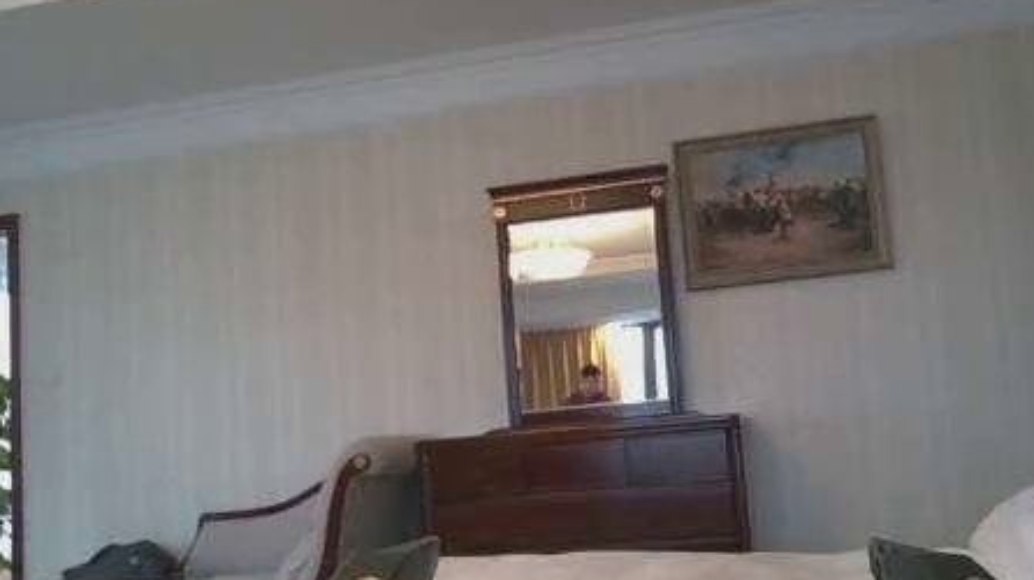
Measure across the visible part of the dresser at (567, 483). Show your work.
Real size ~ 110.0 cm
Endpoints: (423, 486), (743, 480)
Apparent size = sqrt((743 - 423)**2 + (486 - 480)**2) = 320 px
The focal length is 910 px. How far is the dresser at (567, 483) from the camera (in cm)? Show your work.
Distance from the camera = focal length * real size / apparent size = 910 * 110.0 / 320 = 312.8 cm
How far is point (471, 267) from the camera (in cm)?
364.7
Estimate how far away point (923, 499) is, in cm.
325.9
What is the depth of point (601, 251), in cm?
352.9
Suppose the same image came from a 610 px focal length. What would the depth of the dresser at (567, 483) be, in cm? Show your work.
Distance from the camera = focal length * real size / apparent size = 610 * 110.0 / 320 = 209.7 cm
